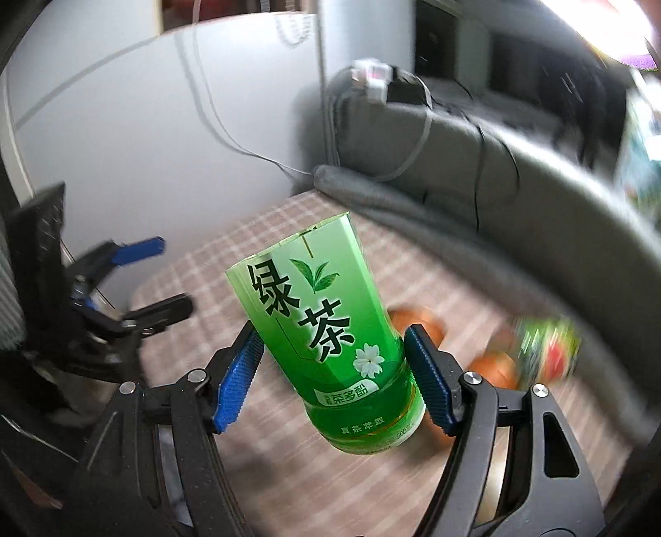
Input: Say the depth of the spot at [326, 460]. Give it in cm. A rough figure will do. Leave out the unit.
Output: 18
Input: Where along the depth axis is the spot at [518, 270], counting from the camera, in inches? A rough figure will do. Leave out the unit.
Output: 11
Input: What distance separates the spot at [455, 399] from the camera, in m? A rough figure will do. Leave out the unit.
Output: 0.06
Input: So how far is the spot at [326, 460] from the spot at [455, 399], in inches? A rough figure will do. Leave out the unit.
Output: 8
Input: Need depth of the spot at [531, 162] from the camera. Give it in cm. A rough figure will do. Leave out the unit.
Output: 21
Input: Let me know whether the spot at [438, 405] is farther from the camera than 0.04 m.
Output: yes
